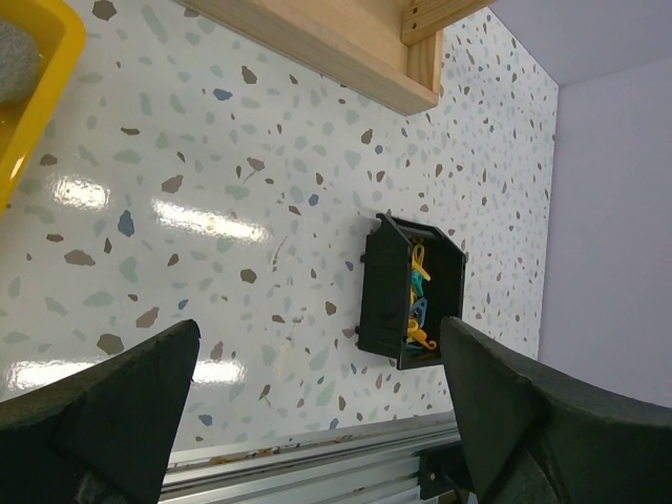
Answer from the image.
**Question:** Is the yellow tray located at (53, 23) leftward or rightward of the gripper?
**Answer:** Left.

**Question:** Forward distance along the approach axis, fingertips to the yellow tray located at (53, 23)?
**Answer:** 20.3 centimeters.

